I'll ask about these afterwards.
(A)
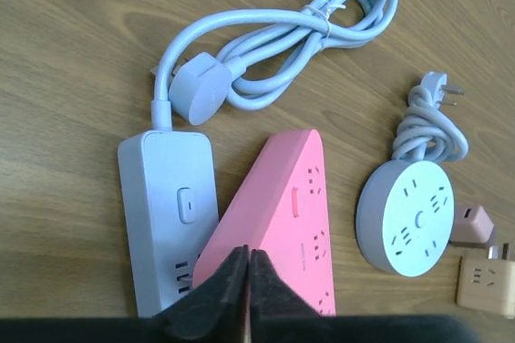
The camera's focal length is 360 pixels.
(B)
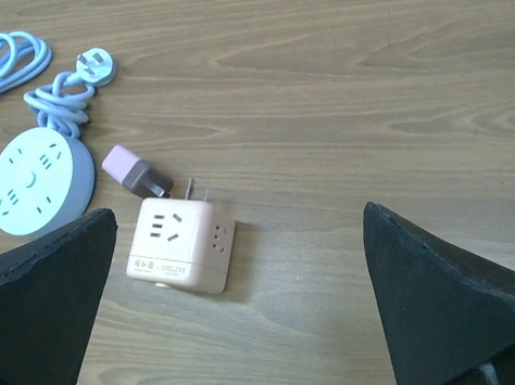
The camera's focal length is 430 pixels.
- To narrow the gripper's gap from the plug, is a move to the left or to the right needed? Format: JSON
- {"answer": "left"}
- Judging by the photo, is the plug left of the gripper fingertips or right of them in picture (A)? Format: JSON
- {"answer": "right"}
